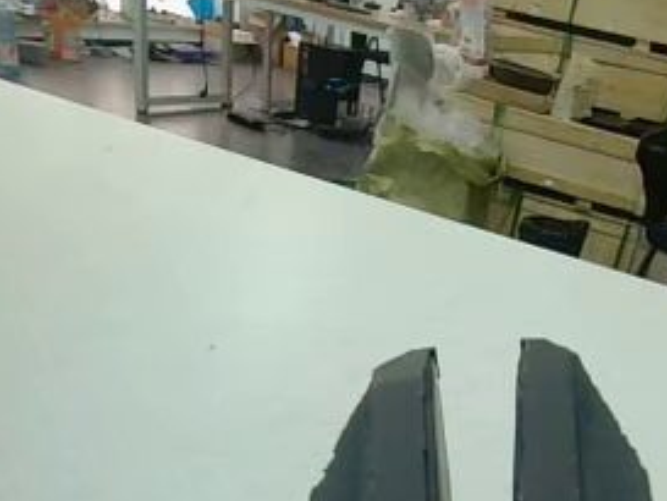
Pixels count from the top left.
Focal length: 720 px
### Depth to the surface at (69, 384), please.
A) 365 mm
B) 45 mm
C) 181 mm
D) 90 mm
A

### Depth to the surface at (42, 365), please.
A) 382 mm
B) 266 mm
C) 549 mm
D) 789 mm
A

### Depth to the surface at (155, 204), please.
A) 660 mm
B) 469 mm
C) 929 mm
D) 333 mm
A

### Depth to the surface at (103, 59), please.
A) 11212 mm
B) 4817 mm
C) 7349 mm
B

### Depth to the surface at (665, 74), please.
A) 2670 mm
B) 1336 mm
A

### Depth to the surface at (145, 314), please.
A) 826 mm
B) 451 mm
B

